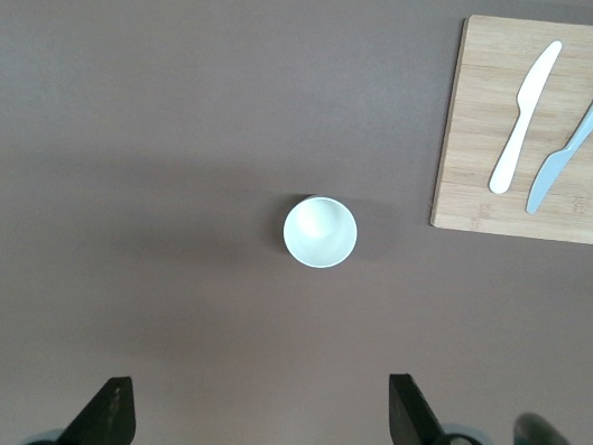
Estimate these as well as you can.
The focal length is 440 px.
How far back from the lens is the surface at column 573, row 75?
48.5 centimeters.

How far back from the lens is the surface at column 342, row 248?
48.0 centimeters.

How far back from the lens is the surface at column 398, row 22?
48.8 centimeters.

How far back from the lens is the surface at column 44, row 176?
53.0 centimeters.

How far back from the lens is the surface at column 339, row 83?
50.3 centimeters.

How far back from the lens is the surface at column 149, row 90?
50.7 centimeters.

